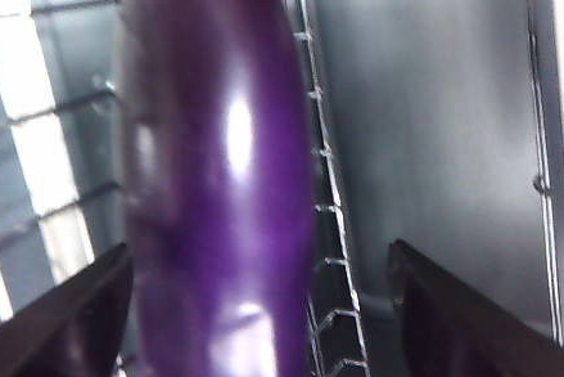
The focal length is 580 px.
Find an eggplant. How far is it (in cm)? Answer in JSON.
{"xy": [216, 187], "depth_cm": 11.0}
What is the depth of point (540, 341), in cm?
8.0
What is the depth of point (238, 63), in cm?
10.7
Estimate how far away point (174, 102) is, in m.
0.112
